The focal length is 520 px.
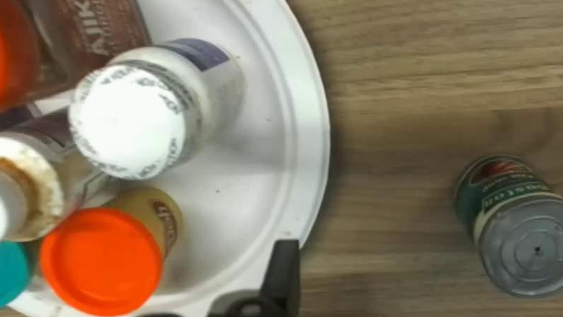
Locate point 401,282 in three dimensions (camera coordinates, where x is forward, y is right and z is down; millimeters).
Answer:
(279, 66, 69)

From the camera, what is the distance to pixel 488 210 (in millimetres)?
206

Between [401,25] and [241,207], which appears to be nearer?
[401,25]

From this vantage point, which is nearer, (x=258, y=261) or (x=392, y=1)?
(x=392, y=1)

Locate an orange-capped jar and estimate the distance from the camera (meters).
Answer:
(99, 262), 0.233 meters

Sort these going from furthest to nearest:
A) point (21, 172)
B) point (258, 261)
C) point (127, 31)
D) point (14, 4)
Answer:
point (258, 261), point (127, 31), point (21, 172), point (14, 4)

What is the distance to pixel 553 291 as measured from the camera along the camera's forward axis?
0.200 metres

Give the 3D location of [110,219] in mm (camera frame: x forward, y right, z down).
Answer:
(227, -71, 26)

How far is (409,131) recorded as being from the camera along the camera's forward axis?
253 mm

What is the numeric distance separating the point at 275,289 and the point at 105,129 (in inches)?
3.55

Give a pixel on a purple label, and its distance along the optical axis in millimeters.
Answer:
(199, 53), 216 millimeters

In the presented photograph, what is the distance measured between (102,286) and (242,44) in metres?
0.126

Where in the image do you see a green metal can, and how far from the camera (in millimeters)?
(533, 247), 196 millimeters

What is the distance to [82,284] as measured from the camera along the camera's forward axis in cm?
23.8

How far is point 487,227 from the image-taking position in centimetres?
19.8

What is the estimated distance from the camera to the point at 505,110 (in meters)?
0.244

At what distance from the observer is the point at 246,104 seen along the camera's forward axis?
0.258 meters

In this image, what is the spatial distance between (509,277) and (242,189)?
136mm

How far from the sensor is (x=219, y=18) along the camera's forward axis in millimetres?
246

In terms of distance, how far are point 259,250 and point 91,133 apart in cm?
11.0
